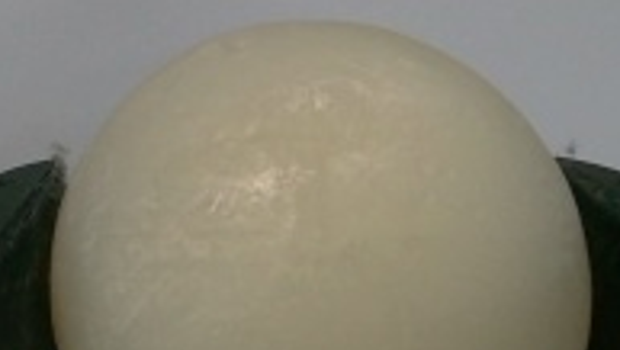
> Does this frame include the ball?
Yes.
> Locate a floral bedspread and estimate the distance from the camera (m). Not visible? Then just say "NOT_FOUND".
NOT_FOUND
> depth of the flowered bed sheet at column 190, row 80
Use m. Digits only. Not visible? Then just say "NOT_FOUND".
NOT_FOUND
